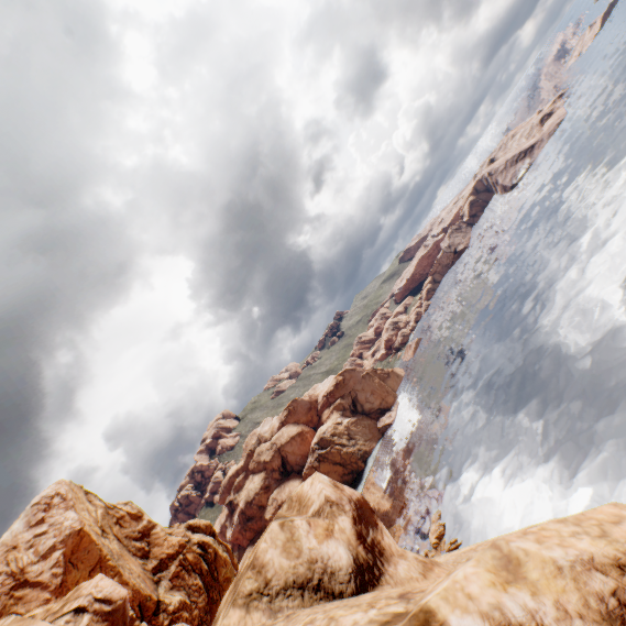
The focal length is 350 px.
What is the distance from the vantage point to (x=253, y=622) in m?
3.07

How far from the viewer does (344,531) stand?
3.92 metres

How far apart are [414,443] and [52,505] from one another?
66444mm

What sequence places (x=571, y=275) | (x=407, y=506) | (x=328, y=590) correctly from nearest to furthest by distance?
(x=328, y=590) → (x=571, y=275) → (x=407, y=506)

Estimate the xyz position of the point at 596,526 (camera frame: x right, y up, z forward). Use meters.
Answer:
(1.69, -1.26, 2.12)

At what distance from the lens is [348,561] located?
3538 mm

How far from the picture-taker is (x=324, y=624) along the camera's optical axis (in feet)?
7.42

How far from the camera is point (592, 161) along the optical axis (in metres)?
77.7

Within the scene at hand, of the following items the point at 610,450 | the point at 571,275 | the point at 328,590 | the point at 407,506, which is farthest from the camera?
the point at 407,506

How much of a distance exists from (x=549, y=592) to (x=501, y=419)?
61.1m

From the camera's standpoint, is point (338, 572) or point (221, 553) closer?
point (338, 572)

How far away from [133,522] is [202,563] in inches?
376

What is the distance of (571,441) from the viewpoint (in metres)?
39.5

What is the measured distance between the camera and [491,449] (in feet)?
172

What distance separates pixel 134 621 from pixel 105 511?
932 inches

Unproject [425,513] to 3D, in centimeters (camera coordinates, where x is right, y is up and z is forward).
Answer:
(1857, -3300, 5910)

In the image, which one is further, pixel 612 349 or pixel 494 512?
pixel 494 512

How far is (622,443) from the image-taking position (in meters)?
33.8

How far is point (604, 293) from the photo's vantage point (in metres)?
48.4

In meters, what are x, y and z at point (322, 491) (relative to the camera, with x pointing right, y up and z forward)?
(0.13, -2.30, 4.62)

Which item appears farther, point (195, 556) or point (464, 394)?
point (464, 394)

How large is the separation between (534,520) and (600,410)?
1378 centimetres

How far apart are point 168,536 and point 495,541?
51.5m
